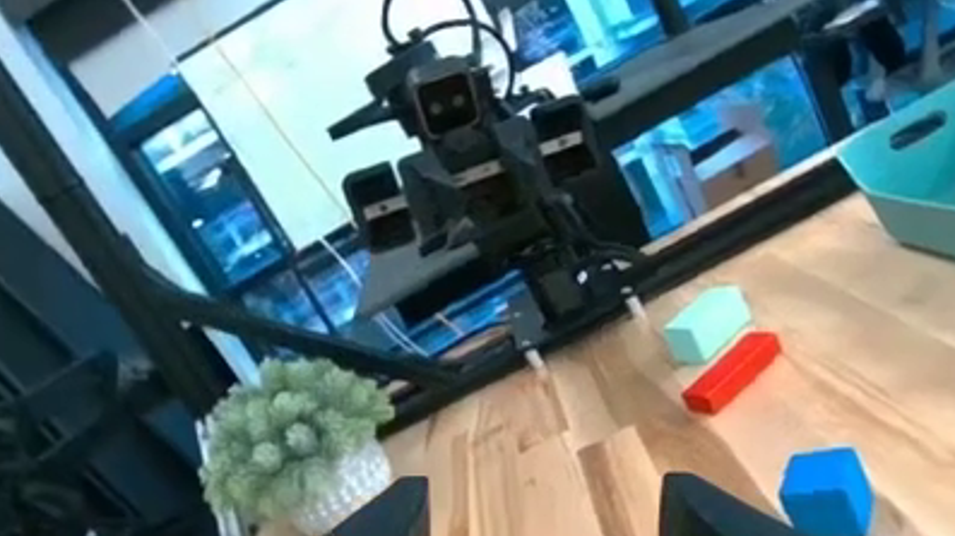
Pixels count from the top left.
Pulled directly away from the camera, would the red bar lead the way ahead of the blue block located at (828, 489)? Yes
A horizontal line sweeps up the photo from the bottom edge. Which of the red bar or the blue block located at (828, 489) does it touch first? The blue block
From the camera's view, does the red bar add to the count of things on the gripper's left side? No
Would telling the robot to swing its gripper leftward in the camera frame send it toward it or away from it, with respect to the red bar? Away from it
